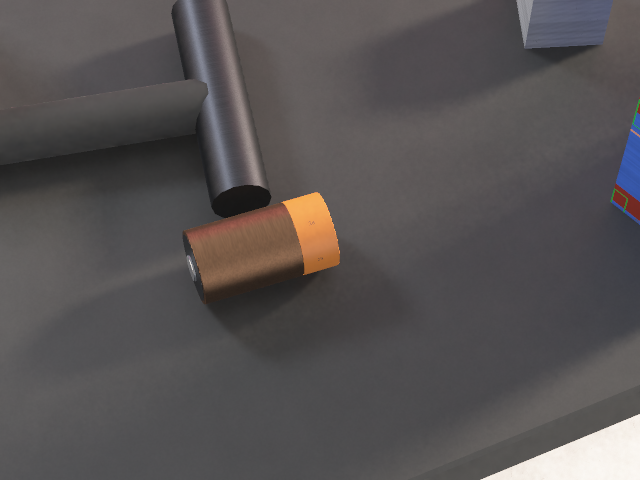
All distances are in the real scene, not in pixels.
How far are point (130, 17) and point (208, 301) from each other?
0.169 meters

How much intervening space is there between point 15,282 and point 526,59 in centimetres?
26.1

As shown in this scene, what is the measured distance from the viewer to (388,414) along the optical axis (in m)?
0.755

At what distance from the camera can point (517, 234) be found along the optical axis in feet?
2.632

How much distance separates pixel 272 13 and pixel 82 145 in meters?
0.121

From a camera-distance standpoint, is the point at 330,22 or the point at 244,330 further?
the point at 330,22

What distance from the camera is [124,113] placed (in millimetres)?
804

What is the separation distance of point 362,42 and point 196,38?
0.083m

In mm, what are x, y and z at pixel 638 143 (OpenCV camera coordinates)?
(135, -41, 764)

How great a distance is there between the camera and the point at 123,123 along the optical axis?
805mm

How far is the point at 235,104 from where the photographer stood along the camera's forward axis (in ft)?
2.645

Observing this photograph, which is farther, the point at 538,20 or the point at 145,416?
the point at 538,20

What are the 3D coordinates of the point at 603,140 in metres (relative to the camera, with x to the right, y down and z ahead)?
(0.130, -0.046, 0.829)

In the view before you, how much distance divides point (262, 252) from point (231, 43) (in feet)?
0.387

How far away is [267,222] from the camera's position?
0.765 metres

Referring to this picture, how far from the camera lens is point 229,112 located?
802 millimetres

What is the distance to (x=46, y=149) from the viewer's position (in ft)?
2.639

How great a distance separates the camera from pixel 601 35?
0.852 m

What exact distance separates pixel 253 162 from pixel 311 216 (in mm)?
43

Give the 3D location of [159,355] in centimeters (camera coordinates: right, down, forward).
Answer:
(-6.8, 4.9, 76.9)
